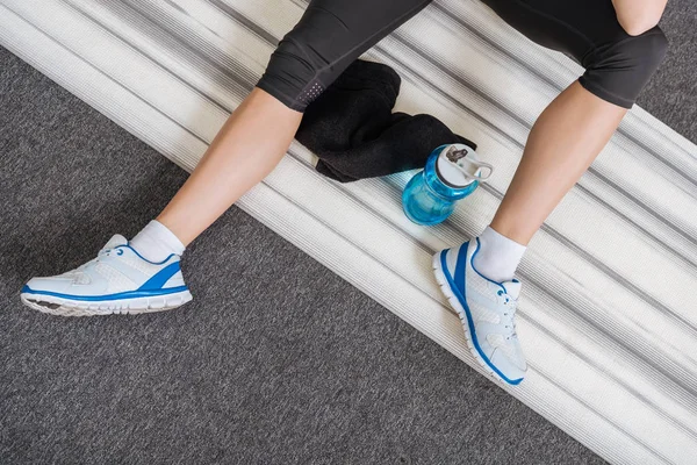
Question: depth from camera for the blue water bottle @ (444, 184)
Answer: I'd estimate 1.42 metres.

Question: Quick one: depth of the white and blue sneaker @ (110, 285)?
Answer: About 1.40 metres.

Question: Where along the depth axis is the shoe sole @ (106, 305), counting from the camera?
Answer: 1.40 metres or so.

Question: depth of the bottle cap @ (461, 166)
Answer: That's 1.41 metres.

